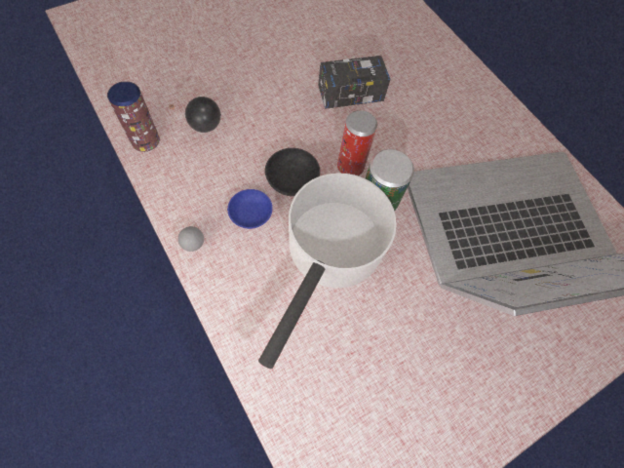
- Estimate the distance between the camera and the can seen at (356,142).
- 73.1 centimeters.
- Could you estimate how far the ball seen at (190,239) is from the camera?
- 71.5 centimeters.
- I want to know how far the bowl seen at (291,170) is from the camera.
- 82.6 centimeters.
